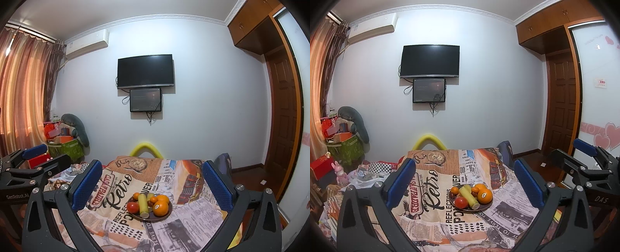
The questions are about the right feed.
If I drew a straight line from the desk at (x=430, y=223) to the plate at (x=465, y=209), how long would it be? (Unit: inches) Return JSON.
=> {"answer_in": 5.6}
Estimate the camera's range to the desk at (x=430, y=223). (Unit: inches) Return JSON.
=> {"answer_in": 11.9}
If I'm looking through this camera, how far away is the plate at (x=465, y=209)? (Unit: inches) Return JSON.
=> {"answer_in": 14.4}
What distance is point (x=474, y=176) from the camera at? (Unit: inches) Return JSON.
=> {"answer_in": 24.6}
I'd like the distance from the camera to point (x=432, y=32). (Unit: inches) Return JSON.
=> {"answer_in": 47.4}
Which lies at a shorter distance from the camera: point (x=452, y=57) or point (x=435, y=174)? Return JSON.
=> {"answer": "point (x=435, y=174)"}
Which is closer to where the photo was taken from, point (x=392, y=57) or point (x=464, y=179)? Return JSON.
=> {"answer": "point (x=464, y=179)"}
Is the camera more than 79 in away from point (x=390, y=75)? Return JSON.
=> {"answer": false}
